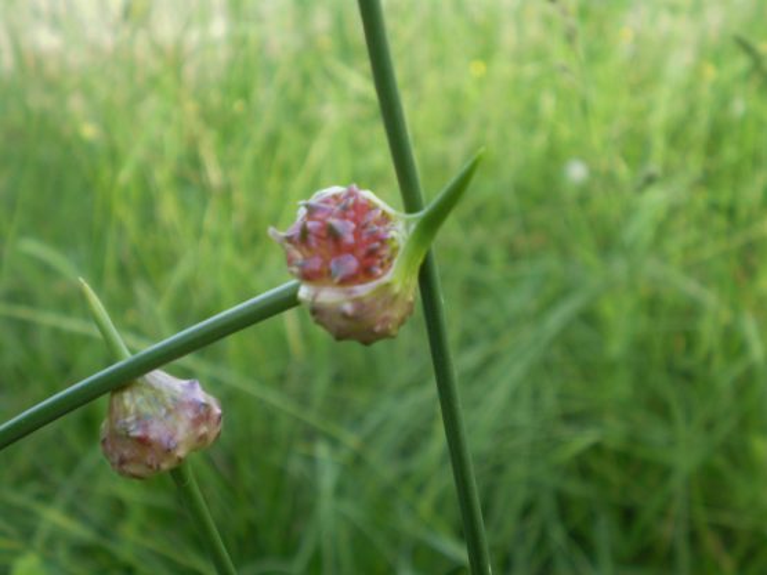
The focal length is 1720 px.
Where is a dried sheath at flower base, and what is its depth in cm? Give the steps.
Location: (361, 256)
Opposite edges: (308, 306), (477, 156)
Apparent size = sqrt((477 - 308)**2 + (306 - 156)**2) = 226 px
True size ~ 2.2 cm
Depth = focal length * true size / apparent size = 1720 * 2.2 / 226 = 16.7 cm
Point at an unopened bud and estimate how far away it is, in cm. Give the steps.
Location: (158, 425)
Opposite edges: (102, 449), (214, 398)
Apparent size = sqrt((214 - 102)**2 + (449 - 398)**2) = 123 px
True size ~ 1.3 cm
Depth = focal length * true size / apparent size = 1720 * 1.3 / 123 = 18.2 cm
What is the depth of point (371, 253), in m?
0.17
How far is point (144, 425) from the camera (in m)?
0.18
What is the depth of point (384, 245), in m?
0.17
